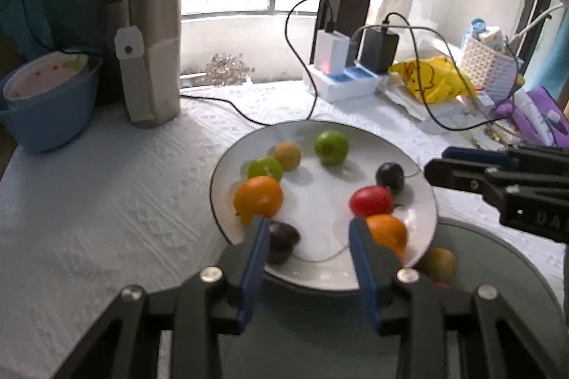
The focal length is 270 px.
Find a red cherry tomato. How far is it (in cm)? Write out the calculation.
Location: (373, 200)
Edges: (349, 204), (392, 198)
Apparent size = sqrt((392 - 349)^2 + (204 - 198)^2) = 43 px
True size: about 3.4 cm
Distance = focal length * true size / apparent size = 270 * 3.4 / 43 = 21.3 cm
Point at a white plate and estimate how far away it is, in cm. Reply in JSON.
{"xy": [317, 192], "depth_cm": 23.2}
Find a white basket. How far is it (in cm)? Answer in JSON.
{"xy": [491, 72], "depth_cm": 37.7}
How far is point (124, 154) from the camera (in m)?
0.235
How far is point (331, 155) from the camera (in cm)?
24.9
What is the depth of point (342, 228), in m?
0.206
